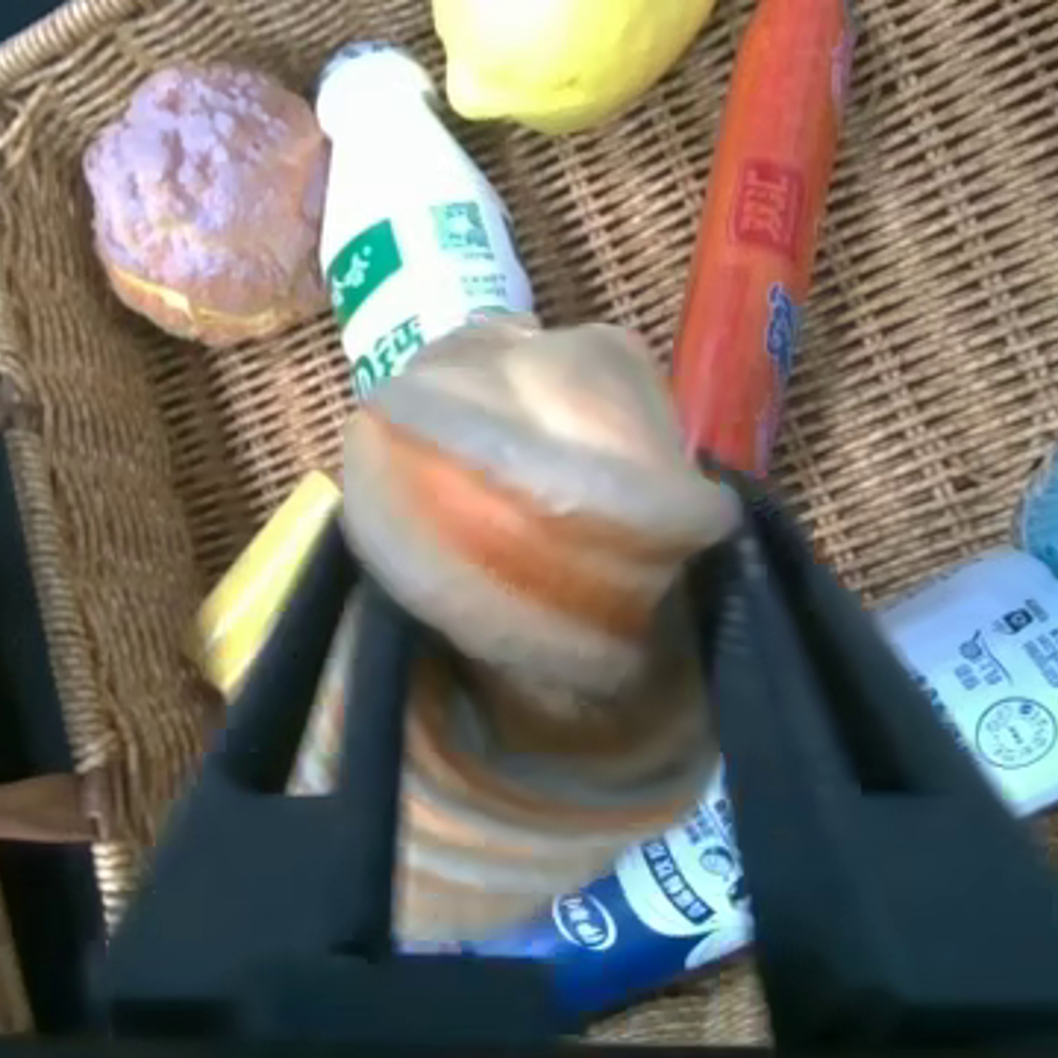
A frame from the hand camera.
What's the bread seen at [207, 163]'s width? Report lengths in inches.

2.4

